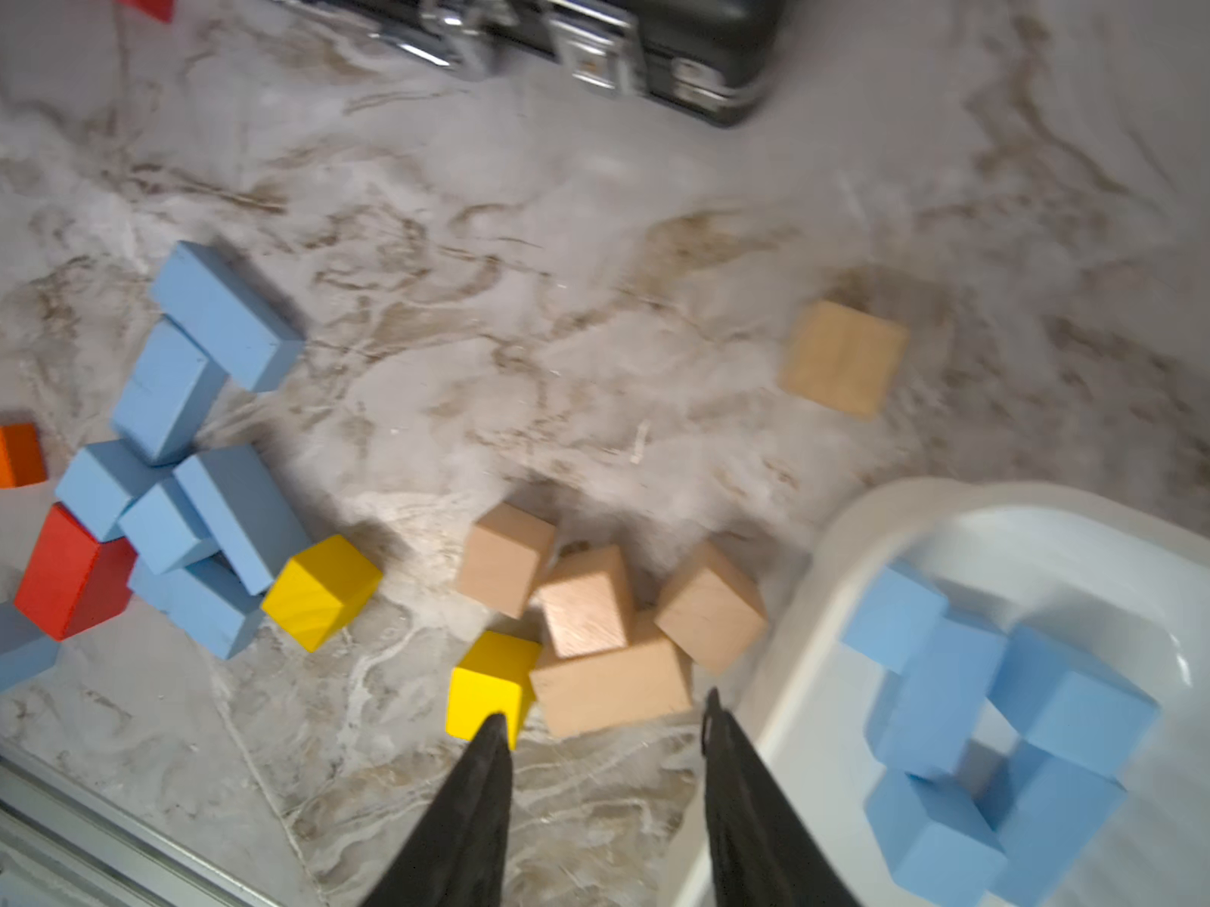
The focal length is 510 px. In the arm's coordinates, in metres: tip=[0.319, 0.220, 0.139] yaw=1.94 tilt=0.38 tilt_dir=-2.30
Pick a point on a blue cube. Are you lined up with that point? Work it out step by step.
Blue cube: at (940, 845)
Going straight down, the gripper lands at: (665, 541)
Gap right in the image ~ 0.103 m
Gap up in the image ~ -0.090 m
Image right, in the arm's axes = (cos(yaw), sin(yaw)) = (cos(1.94), sin(1.94)) = (-0.361, 0.933)
Image up, in the arm's axes = (-sin(yaw), cos(yaw)) = (-0.933, -0.361)
Move = gap right * image right + gap up * image up = 0.103 * (-0.361, 0.933) + (-0.090) * (-0.933, -0.361) = (0.047, 0.129) m
Goal = tip + move = (0.319, 0.220) + (0.047, 0.129) = (0.366, 0.349) m
Distance to move = sqrt(0.047**2 + 0.129**2) = 0.137 m
Lined up (within 0.02 m)? 0.137 >= 0.02, so no
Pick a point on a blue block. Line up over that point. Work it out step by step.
Blue block: at (229, 319)
Going straight down, the gripper lands at: (665, 541)
Gap right in the image ~ -0.185 m
Gap up in the image ~ 0.085 m
Image right, in the arm's axes = (cos(yaw), sin(yaw)) = (cos(1.94), sin(1.94)) = (-0.361, 0.933)
Image up, in the arm's axes = (-sin(yaw), cos(yaw)) = (-0.933, -0.361)
Move = gap right * image right + gap up * image up = -0.185 * (-0.361, 0.933) + 0.085 * (-0.933, -0.361) = (-0.013, -0.203) m
Goal = tip + move = (0.319, 0.220) + (-0.013, -0.203) = (0.306, 0.017) m
Distance to move = sqrt((-0.013)**2 + (-0.203)**2) = 0.203 m
Already lined up (within 0.02 m)? 0.203 >= 0.02, so no
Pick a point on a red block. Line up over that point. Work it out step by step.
Red block: at (72, 593)
Going straight down, the gripper lands at: (665, 541)
Gap right in the image ~ -0.270 m
Gap up in the image ~ -0.032 m
Image right, in the arm's axes = (cos(yaw), sin(yaw)) = (cos(1.94), sin(1.94)) = (-0.361, 0.933)
Image up, in the arm's axes = (-sin(yaw), cos(yaw)) = (-0.933, -0.361)
Move = gap right * image right + gap up * image up = -0.270 * (-0.361, 0.933) + (-0.032) * (-0.933, -0.361) = (0.127, -0.240) m
Goal = tip + move = (0.319, 0.220) + (0.127, -0.240) = (0.446, -0.020) m
Distance to move = sqrt(0.127**2 + (-0.240)**2) = 0.272 m
Already lined up (within 0.02 m)? 0.272 >= 0.02, so no
